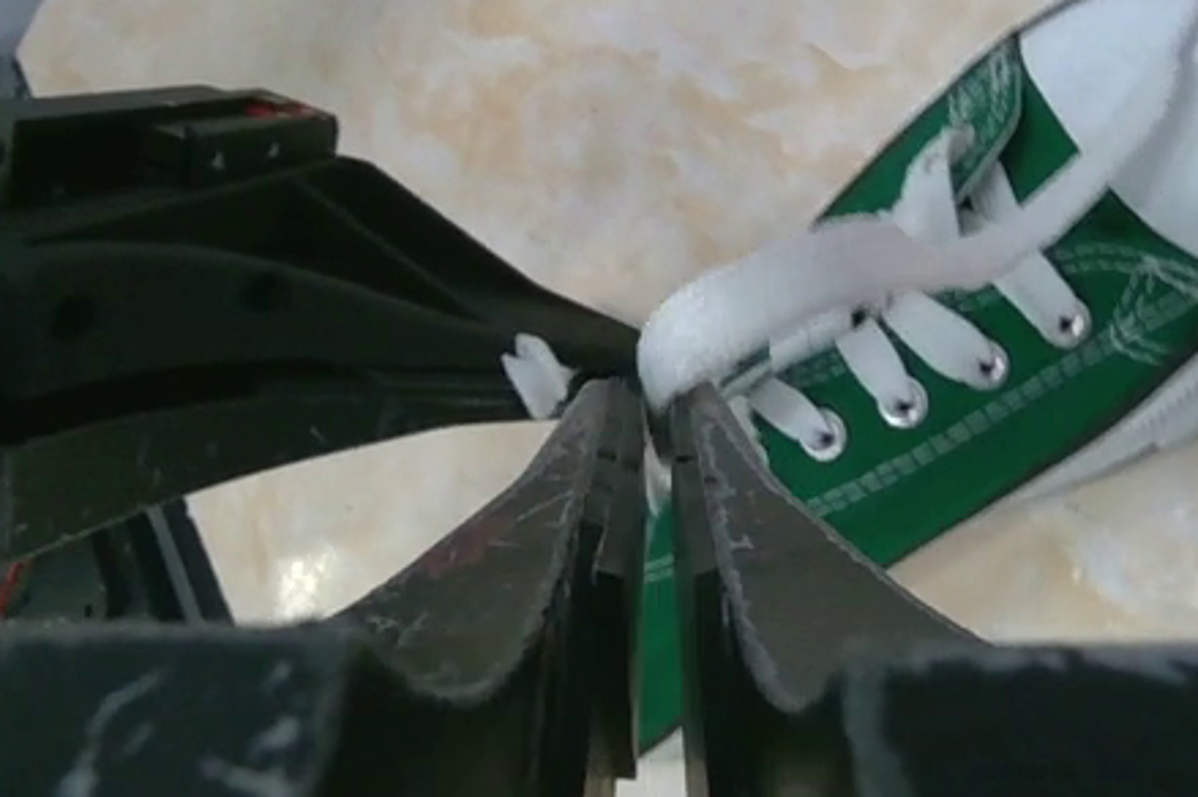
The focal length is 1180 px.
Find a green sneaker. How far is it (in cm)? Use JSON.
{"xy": [1079, 260], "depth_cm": 21.9}
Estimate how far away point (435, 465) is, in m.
0.392
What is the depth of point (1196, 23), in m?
0.223
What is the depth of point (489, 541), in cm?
9.3
